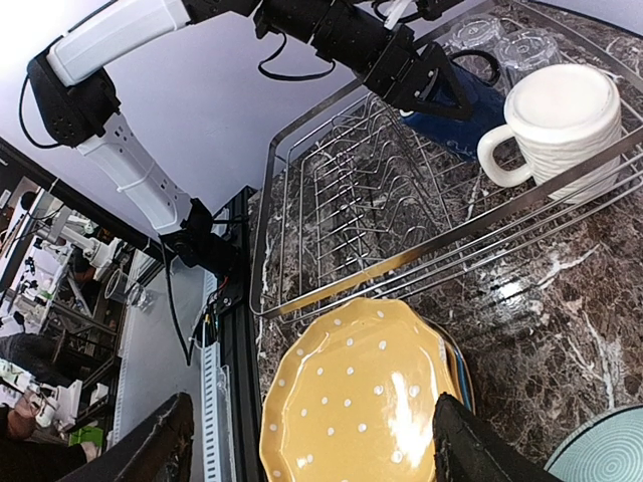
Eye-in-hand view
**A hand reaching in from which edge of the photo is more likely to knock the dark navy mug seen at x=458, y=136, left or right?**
right

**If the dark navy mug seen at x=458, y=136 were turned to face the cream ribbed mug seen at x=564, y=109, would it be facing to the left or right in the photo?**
right

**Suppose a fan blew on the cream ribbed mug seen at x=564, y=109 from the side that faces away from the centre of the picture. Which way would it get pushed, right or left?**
left

